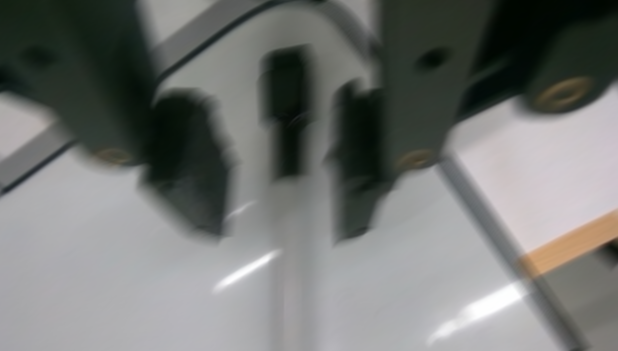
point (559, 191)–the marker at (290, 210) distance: 0.269m
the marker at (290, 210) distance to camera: 0.114m
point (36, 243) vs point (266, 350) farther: point (36, 243)
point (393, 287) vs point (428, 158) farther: point (393, 287)
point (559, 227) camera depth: 0.308m
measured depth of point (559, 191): 0.281m
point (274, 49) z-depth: 0.128m
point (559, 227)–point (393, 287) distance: 0.282m
